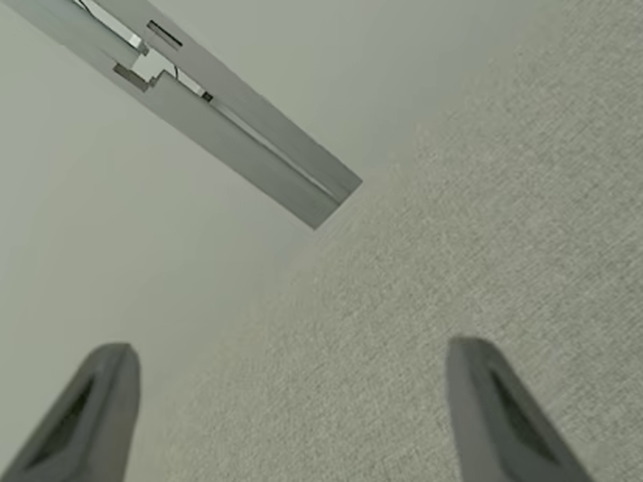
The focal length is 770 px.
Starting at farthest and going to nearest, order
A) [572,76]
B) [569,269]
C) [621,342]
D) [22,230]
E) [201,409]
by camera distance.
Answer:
[22,230] > [201,409] > [572,76] > [569,269] > [621,342]

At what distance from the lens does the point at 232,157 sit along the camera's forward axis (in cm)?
77.6

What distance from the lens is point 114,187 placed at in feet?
2.552

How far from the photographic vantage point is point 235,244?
2.697 feet

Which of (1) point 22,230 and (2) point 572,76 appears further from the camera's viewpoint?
(1) point 22,230

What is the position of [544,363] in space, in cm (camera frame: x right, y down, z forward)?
(7.3, 4.0, 25.6)

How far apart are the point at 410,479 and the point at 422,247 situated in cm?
12.0

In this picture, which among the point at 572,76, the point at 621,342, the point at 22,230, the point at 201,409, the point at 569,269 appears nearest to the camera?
the point at 621,342

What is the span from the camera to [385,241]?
39.1cm

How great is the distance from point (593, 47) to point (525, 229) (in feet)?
0.333

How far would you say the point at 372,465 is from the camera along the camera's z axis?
289 mm

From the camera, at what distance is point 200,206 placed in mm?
797

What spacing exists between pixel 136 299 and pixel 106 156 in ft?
0.560

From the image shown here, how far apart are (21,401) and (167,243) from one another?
289 millimetres

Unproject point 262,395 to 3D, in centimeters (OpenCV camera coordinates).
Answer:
(-3.1, 8.1, 39.3)

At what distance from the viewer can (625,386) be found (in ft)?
0.747

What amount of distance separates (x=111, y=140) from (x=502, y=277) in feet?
1.791

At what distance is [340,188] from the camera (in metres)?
0.799

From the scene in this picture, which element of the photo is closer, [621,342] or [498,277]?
[621,342]

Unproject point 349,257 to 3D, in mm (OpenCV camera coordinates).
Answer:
(15, 9, 415)

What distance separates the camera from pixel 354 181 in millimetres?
796

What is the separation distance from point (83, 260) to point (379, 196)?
0.474 meters
